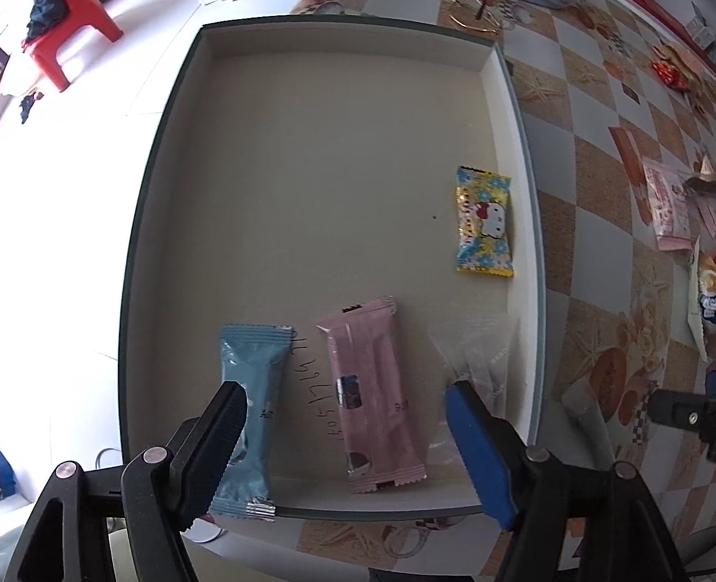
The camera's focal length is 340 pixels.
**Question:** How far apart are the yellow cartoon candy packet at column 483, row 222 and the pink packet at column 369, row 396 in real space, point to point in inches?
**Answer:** 4.2 inches

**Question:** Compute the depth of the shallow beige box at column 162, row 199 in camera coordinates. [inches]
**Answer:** 6.2 inches

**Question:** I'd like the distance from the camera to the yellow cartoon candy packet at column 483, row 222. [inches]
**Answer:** 6.7 inches

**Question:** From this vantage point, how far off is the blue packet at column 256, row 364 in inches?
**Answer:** 5.8 inches

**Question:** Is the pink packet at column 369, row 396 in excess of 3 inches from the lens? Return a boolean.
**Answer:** True

